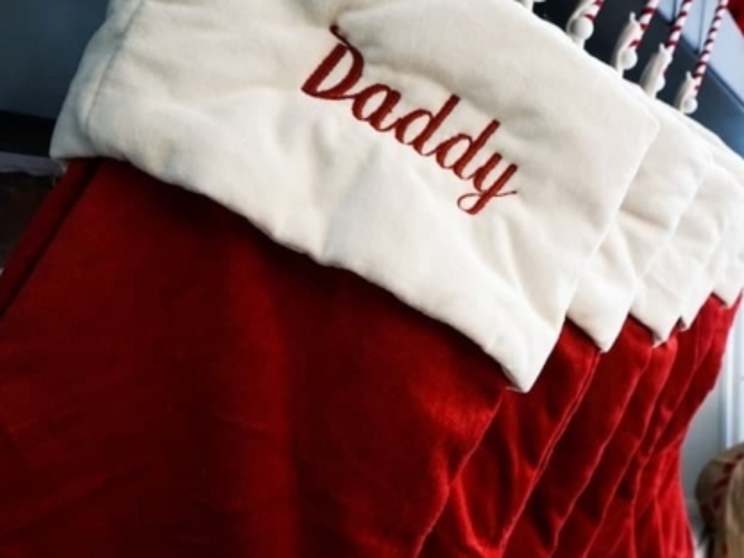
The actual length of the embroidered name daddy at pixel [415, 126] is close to 9.5 centimeters.
